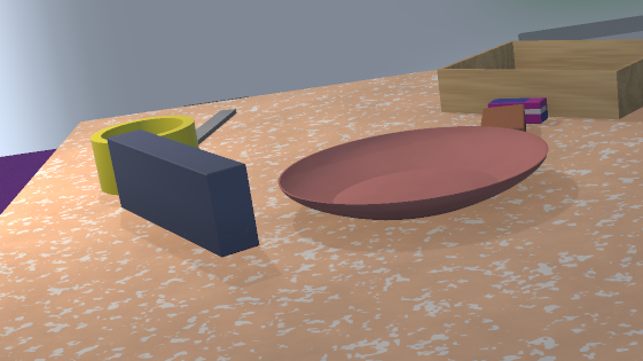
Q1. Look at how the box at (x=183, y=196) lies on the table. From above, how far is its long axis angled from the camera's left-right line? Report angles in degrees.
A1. 60

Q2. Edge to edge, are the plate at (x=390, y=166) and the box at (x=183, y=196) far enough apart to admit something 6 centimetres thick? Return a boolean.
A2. false

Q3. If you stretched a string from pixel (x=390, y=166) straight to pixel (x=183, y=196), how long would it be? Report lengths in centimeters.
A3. 20

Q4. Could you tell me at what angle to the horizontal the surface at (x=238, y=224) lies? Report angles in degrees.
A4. 90

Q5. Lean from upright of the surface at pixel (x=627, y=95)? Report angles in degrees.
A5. 0

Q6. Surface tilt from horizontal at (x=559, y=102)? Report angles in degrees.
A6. 90

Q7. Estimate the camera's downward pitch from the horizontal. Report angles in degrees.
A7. 15

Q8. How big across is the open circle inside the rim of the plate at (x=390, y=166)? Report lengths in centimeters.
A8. 20

